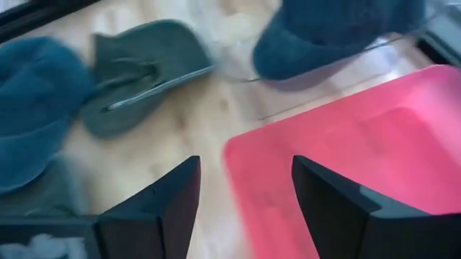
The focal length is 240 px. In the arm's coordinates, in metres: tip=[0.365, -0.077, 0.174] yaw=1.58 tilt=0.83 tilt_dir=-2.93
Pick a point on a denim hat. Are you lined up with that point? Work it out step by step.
Denim hat: at (47, 82)
Spot straight below the gripper: (273, 212)
Error right in the image ~ -0.298 m
Error up in the image ~ 0.171 m
Image right, in the arm's axes = (cos(yaw), sin(yaw)) = (cos(1.58), sin(1.58)) = (-0.009, 1.000)
Image up, in the arm's axes = (-sin(yaw), cos(yaw)) = (-1.000, -0.009)
Move = error right * image right + error up * image up = -0.298 * (-0.009, 1.000) + 0.171 * (-1.000, -0.009) = (-0.168, -0.300) m
New position = tip + move = (0.365, -0.077) + (-0.168, -0.300) = (0.197, -0.377) m
Length of the move = sqrt((-0.168)**2 + (-0.300)**2) = 0.344 m
Lined up (within 0.02 m)? 0.344 >= 0.02, so no
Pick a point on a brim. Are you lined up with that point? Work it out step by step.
Brim: at (27, 148)
Spot straight below the gripper: (273, 212)
Error right in the image ~ -0.332 m
Error up in the image ~ 0.085 m
Image right, in the arm's axes = (cos(yaw), sin(yaw)) = (cos(1.58), sin(1.58)) = (-0.009, 1.000)
Image up, in the arm's axes = (-sin(yaw), cos(yaw)) = (-1.000, -0.009)
Move = error right * image right + error up * image up = -0.332 * (-0.009, 1.000) + 0.085 * (-1.000, -0.009) = (-0.082, -0.333) m
New position = tip + move = (0.365, -0.077) + (-0.082, -0.333) = (0.283, -0.410) m
Length of the move = sqrt((-0.082)**2 + (-0.333)**2) = 0.343 m
Lined up (within 0.02 m)? 0.343 >= 0.02, so no
